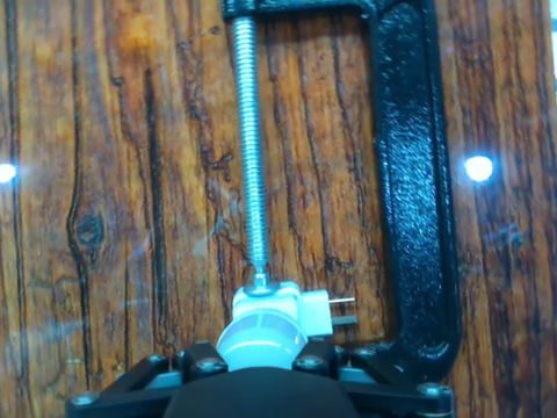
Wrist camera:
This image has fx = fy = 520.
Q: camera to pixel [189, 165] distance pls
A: 14.0 in
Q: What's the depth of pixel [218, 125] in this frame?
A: 13.9 in
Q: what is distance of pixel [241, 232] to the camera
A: 14.1 in
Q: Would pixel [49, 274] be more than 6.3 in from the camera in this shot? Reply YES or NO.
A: YES
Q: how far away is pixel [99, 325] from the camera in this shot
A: 14.3 in
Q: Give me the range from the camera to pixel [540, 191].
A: 13.8 in
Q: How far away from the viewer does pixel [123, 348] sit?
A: 14.3 in
